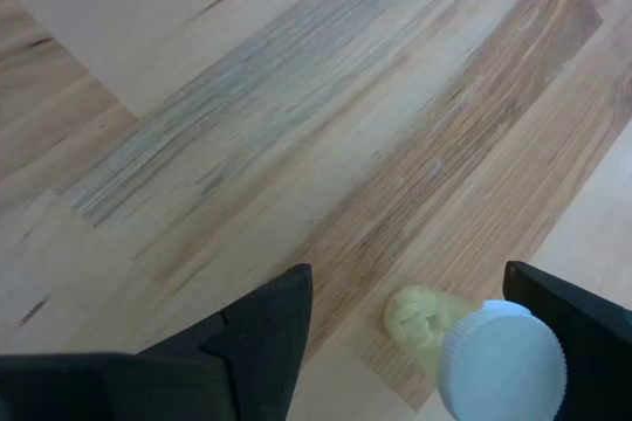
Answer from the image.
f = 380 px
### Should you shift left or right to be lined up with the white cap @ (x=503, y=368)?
Right

